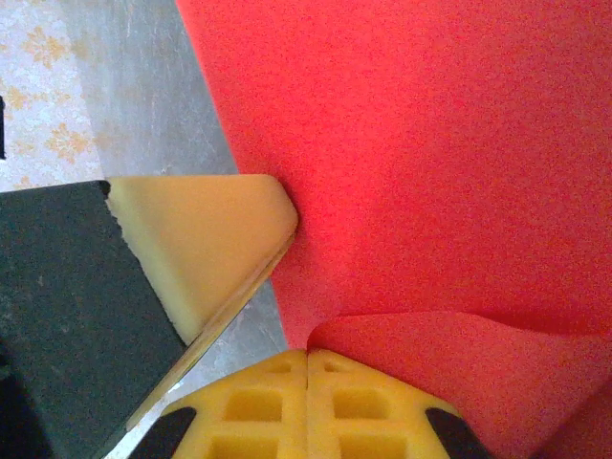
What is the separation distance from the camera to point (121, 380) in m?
0.063

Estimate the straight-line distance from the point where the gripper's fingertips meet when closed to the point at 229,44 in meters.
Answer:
0.088

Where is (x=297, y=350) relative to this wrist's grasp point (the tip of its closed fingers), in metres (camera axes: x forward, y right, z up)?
(-0.006, -0.003, 0.006)

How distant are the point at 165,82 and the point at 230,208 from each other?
116 millimetres

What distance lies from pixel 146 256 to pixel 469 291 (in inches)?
2.14

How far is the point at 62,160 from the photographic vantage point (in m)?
0.534

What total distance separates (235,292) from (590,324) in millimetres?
56

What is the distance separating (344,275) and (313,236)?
0.013 meters

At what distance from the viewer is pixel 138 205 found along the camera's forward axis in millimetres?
68

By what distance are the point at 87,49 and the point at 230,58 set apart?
356mm

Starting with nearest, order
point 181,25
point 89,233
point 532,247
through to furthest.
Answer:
1. point 532,247
2. point 89,233
3. point 181,25

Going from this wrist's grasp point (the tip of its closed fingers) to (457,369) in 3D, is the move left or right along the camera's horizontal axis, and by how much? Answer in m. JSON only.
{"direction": "right", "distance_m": 0.023}

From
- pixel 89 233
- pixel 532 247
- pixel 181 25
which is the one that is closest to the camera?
pixel 532 247

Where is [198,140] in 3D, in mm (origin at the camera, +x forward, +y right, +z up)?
(147, -44, 34)

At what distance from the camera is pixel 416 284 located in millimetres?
64

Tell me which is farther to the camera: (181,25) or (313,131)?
(181,25)

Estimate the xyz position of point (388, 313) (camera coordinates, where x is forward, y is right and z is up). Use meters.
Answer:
(0.072, 0.015, -0.017)

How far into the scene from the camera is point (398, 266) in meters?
0.067

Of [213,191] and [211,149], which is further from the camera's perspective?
[211,149]

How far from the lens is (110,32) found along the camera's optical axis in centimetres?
25.0

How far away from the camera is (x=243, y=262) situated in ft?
0.248

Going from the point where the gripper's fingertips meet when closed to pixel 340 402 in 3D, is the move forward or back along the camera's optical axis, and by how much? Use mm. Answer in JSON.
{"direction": "back", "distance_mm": 23}

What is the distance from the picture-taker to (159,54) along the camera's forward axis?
166 millimetres

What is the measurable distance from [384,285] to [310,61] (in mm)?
47

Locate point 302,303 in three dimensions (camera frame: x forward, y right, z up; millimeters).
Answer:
(102, -2, -21)

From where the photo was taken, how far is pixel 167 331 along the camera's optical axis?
0.215ft
